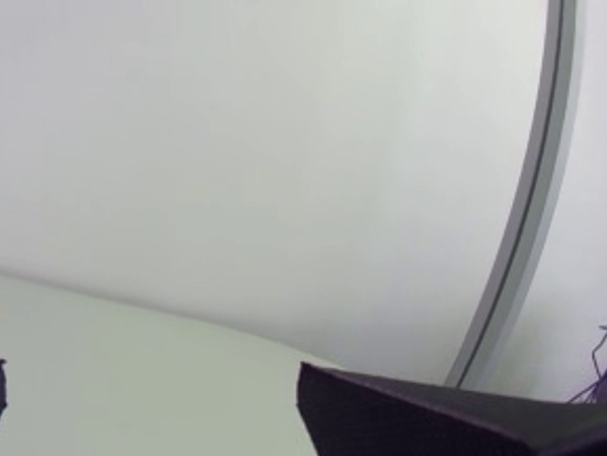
Camera-to-point at <238, 7> range?
[1] 0.708 meters
[2] 1.126 meters
[3] 0.444 meters
[4] 1.793 meters
Answer: 1
I want the one farther from the camera, the point at <286, 366> or the point at <320, 299>.
[1] the point at <320, 299>
[2] the point at <286, 366>
Answer: 1
How do the point at <219, 368> and the point at <265, 135> compare, which is closer to the camera?
[1] the point at <265, 135>
[2] the point at <219, 368>
Answer: 2
How far does the point at <265, 135> sit from the point at <238, 7>?
[1] 0.441 meters
[2] 0.104 meters
[3] 0.908 meters
[4] 0.214 meters
Answer: 4
Tell me the distance from the camera to the point at <72, 80>.
[1] 0.172 meters
[2] 0.417 meters
[3] 0.651 meters
[4] 0.268 meters
Answer: 3
